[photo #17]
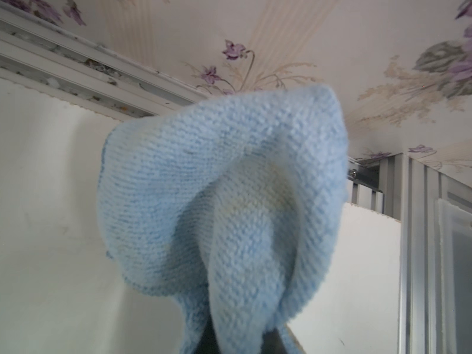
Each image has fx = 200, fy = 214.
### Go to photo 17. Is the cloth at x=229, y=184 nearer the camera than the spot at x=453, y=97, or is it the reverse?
The cloth at x=229, y=184.

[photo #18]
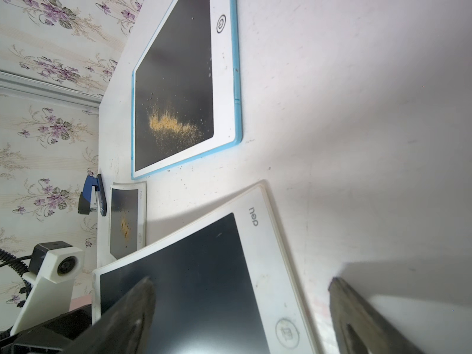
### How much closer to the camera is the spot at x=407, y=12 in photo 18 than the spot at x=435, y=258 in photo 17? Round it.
16 cm.

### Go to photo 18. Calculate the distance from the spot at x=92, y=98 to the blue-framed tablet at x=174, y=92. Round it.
67 cm.

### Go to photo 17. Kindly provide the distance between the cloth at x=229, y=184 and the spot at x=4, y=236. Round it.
14 cm.

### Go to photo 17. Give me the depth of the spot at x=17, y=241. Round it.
12 cm.

